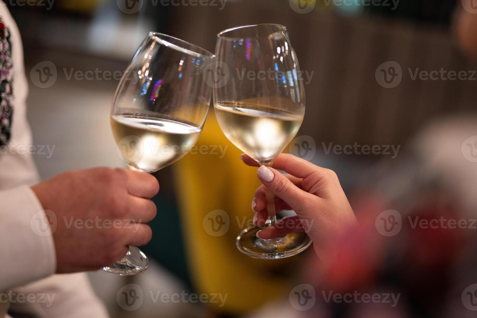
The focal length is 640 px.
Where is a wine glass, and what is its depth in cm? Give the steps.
Location: (158, 114)
Opposite edges: (123, 274), (175, 37)
Apparent size = √((175 - 123)² + (274 - 37)²) = 243 px
True size ≈ 21.5 cm
Distance from the camera = focal length × true size / apparent size = 640 × 21.5 / 243 = 56.6 cm
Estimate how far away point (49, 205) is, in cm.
51.9
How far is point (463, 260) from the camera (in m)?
0.37
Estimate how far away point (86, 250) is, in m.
0.52
